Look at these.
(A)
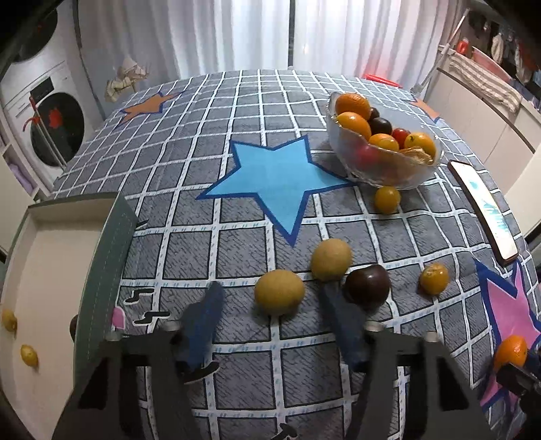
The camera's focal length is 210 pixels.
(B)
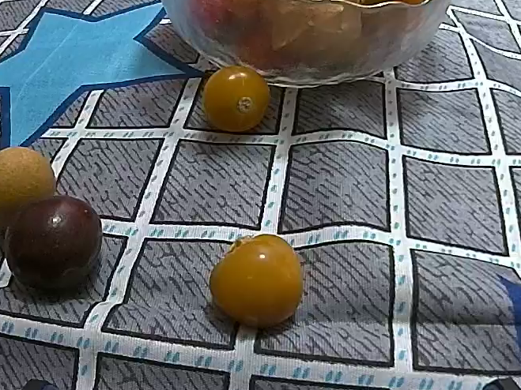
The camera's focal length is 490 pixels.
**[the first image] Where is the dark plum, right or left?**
Right

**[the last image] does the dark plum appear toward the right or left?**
Left

